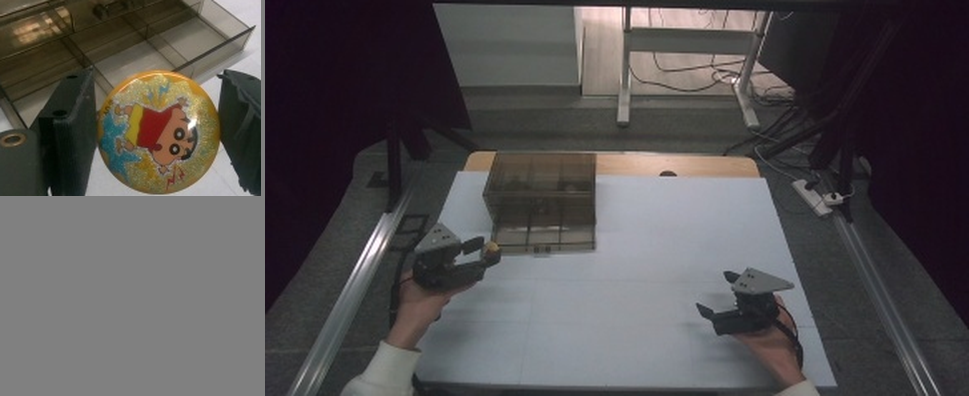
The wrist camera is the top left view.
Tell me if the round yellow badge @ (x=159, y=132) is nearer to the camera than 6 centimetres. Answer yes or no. No.
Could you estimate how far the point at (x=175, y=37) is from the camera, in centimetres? 29.9 centimetres.
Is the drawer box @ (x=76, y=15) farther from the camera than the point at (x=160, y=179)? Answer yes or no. Yes.
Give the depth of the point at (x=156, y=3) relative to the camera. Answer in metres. 0.296 metres.
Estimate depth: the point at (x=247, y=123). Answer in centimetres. 9.0 centimetres.
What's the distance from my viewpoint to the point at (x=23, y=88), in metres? 0.247 metres.
